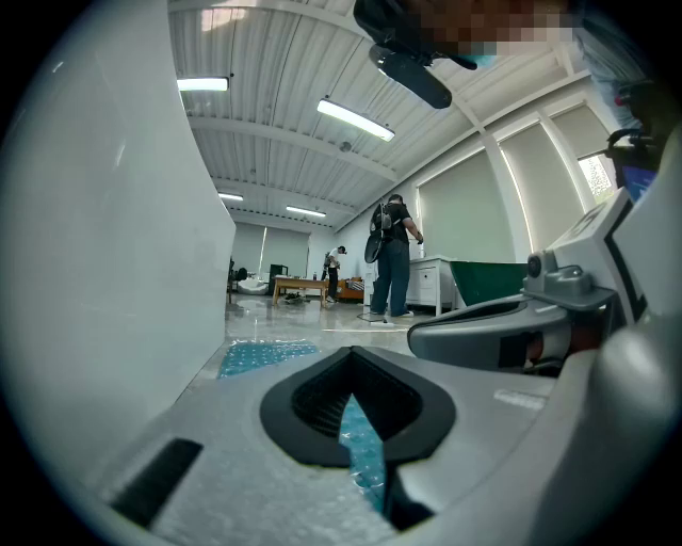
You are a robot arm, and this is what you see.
**Ranking the mat at pixel <261, 355> and the white cabinet at pixel <432, 287> by distance from the camera, which comes out farther?**
the white cabinet

**Give me the depth of the spot at pixel <429, 286>. Round it. Say it as you would aloud.**
two hundred ten centimetres

**How far is the spot at pixel <496, 250> from me, looking through this camera? Round it. Say it as you would aloud.**
one hundred seventy-nine centimetres

**How far away from the viewer does the spot at pixel <280, 320> sit? Round it. Say it as you would aloud.**
one hundred thirty-two centimetres

